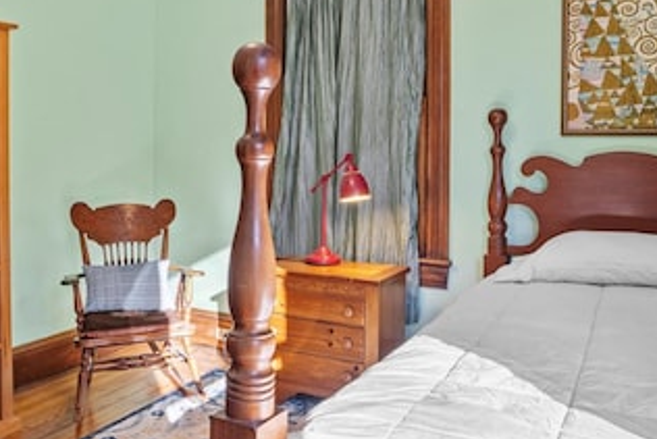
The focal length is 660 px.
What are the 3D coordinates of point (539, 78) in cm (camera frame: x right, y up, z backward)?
(95, 65, -299)

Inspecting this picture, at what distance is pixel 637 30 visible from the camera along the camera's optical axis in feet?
9.13

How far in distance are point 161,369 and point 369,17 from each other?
2.10 m

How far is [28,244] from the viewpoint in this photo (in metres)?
3.28

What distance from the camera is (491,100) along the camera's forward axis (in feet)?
10.2

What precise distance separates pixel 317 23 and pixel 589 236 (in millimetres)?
1737

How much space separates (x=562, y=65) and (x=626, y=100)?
306mm

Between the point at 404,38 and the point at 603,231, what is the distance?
1287 millimetres

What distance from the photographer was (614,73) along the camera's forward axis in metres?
2.84

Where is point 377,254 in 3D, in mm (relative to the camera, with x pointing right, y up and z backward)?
(239, -166, -3366)

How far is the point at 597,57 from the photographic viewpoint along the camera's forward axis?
2.86 meters

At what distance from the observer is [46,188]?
131 inches

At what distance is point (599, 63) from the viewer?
9.38 ft

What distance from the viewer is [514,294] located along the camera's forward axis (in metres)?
2.29

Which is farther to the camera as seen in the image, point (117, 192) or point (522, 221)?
point (117, 192)

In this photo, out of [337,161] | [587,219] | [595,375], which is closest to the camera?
[595,375]

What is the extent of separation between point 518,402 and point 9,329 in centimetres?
221

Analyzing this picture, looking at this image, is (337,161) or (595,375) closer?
(595,375)

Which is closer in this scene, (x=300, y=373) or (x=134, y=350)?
(x=300, y=373)

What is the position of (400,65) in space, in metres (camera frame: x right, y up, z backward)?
(0.35, 0.77, -3.25)

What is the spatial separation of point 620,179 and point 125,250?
95.8 inches

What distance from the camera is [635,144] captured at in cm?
285

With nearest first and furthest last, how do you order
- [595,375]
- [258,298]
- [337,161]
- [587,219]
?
[258,298] < [595,375] < [587,219] < [337,161]
